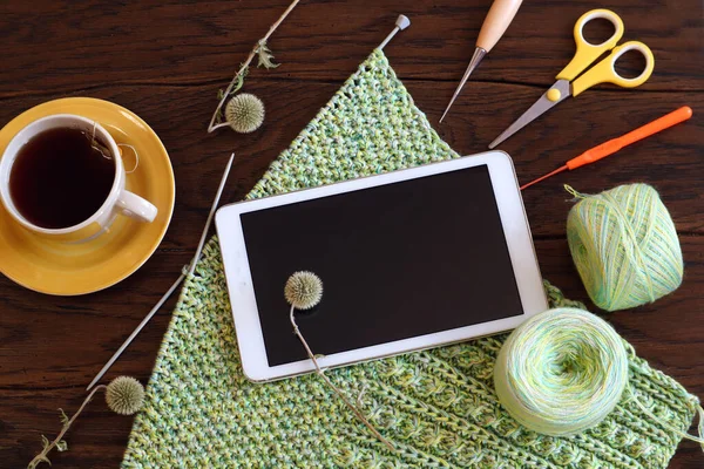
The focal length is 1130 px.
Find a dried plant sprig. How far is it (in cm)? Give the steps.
Position in the image: (308, 299)
Edges: (291, 276), (392, 449)
Span in the image = √((392 - 291)² + (449 - 276)²) = 200 px
Physical span ≈ 13.2 cm
Distance from the camera = focal length · physical span / span in the image = 1130 · 13.2 / 200 = 74.6 cm
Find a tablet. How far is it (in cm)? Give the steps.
Position in the image: (380, 264)
Edges: (230, 294), (528, 236)
Span in the image = √((528 - 230)² + (294 - 236)²) = 304 px
Physical span ≈ 20.5 cm
Distance from the camera = focal length · physical span / span in the image = 1130 · 20.5 / 304 = 76.2 cm
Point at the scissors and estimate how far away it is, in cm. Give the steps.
Position in the image: (582, 65)
Edges: (489, 145), (637, 41)
Span in the image = √((637 - 489)² + (145 - 41)²) = 181 px
Physical span ≈ 12.5 cm
Distance from the camera = focal length · physical span / span in the image = 1130 · 12.5 / 181 = 78.0 cm
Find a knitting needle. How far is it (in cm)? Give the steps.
Position in the image: (175, 283)
Edges: (88, 388), (234, 154)
Span in the image = √((234 - 88)² + (388 - 154)²) = 276 px
Physical span ≈ 18.7 cm
Distance from the camera = focal length · physical span / span in the image = 1130 · 18.7 / 276 = 76.6 cm
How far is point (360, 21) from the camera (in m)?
0.798
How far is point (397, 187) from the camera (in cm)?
76.9
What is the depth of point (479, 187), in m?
0.766
